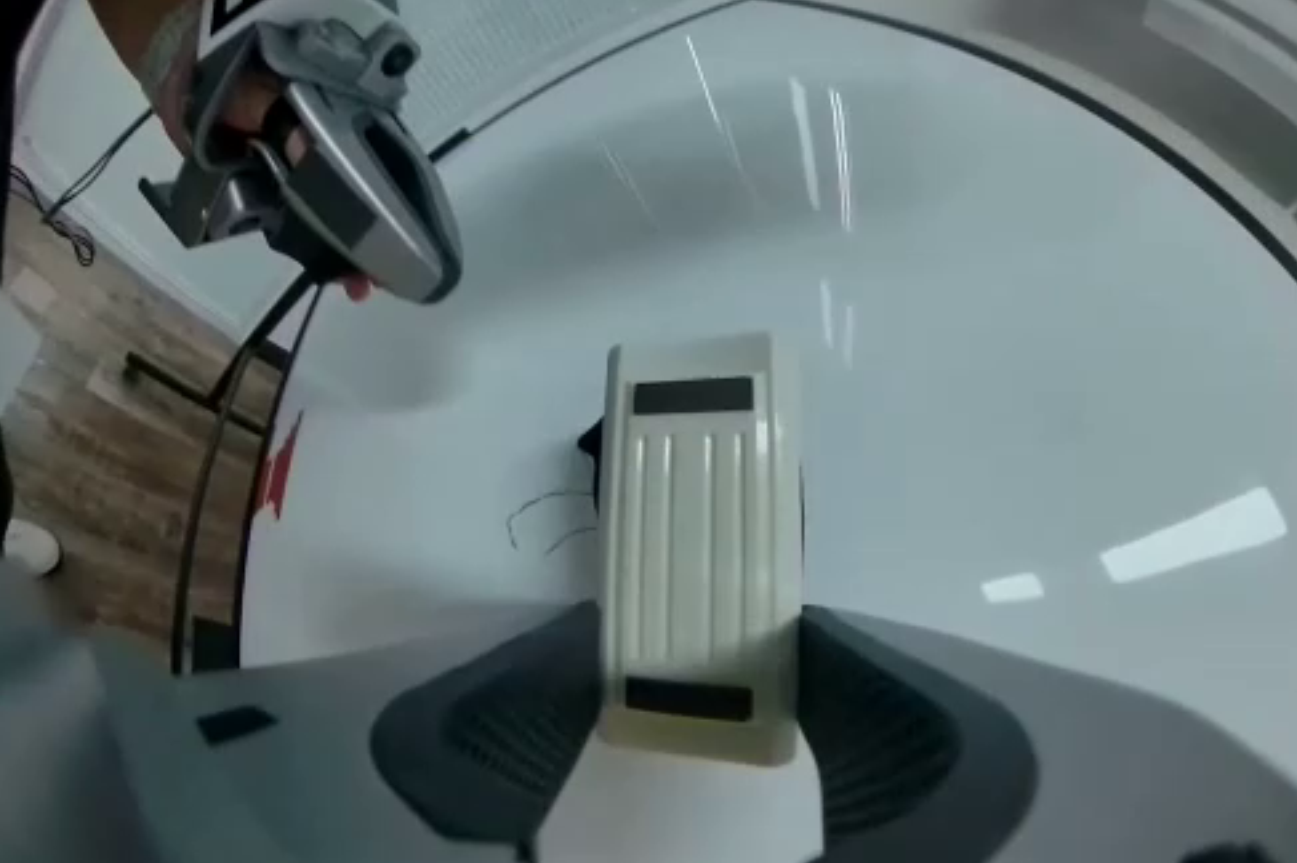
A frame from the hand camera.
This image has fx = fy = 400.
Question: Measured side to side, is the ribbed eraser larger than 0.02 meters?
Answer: Yes.

